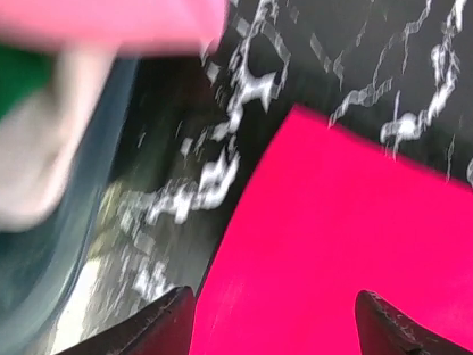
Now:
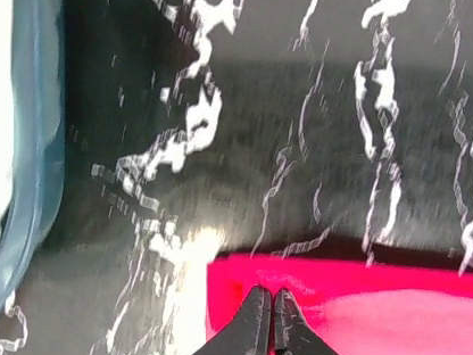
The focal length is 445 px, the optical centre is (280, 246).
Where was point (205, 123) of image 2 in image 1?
[218, 183]
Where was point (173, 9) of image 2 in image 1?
[216, 69]
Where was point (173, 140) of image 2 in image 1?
[183, 189]
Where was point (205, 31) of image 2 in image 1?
[241, 99]
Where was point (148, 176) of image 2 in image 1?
[149, 220]
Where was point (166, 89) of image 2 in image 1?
[189, 140]
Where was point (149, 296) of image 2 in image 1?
hidden
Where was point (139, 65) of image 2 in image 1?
[168, 111]
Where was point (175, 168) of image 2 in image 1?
[178, 219]
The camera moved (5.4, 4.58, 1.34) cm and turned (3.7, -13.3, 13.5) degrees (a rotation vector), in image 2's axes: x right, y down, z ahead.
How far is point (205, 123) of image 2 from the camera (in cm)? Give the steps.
Same point in image 1: (218, 183)
Lens distortion: small
Without the rotation = (218, 183) rotated by (-3.7, 13.3, -13.5) degrees = (312, 216)
Disparity in x = 312 − 205 = 107 px
Pixels from centre = 312 − 280 = 32 px
Depth = (focal length × move right − pixels from centre × move ahead) / disparity = (445 × 5.4 − 32 × 1.34) / 107 = (2403 − 42.88) / 107 = 2360.12 / 107 = 22.1 cm
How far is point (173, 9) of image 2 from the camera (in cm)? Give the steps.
Same point in image 1: (216, 69)
Lens distortion: small
Without the rotation = (216, 69) rotated by (-3.7, 13.3, -13.5) degrees = (284, 111)
Disparity in x = 284 − 173 = 111 px
Pixels from centre = 284 − 280 = 4 px
Depth = (focal length × move right − pixels from centre × move ahead) / disparity = (445 × 5.4 − 4 × 1.34) / 111 = (2403 − 5.36) / 111 = 2397.64 / 111 = 21.6 cm
